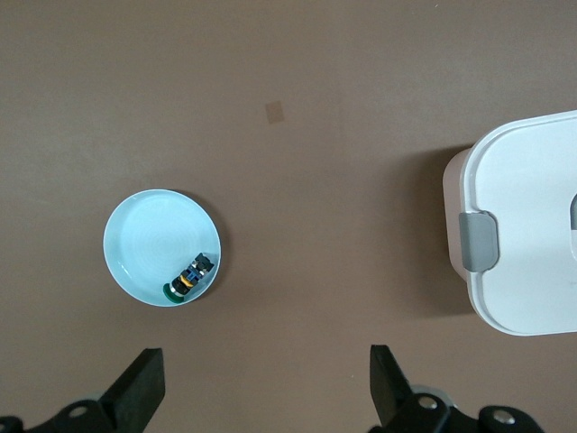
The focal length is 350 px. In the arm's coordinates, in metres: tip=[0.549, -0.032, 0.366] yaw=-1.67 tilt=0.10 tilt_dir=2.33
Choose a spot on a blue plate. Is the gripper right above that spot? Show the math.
Blue plate: at (144, 234)
Spot straight below the gripper: (300, 220)
Offset right in the picture ≈ -0.245 m
Offset up in the picture ≈ -0.020 m
Picture right, in the arm's axes = (cos(yaw), sin(yaw)) = (cos(-1.67), sin(-1.67)) = (-0.099, -0.995)
Picture up, in the arm's axes = (-sin(yaw), cos(yaw)) = (0.995, -0.099)
Move = offset right × picture right + offset up × picture up = -0.245 × (-0.099, -0.995) + (-0.020) × (0.995, -0.099) = (0.004, 0.246) m
Goal = tip + move = (0.549, -0.032) + (0.004, 0.246) = (0.553, 0.214) m
Length of the move = √(0.004² + 0.246²) = 0.246 m
Lined up (within 0.02 m)? 0.246 ≥ 0.02, so no
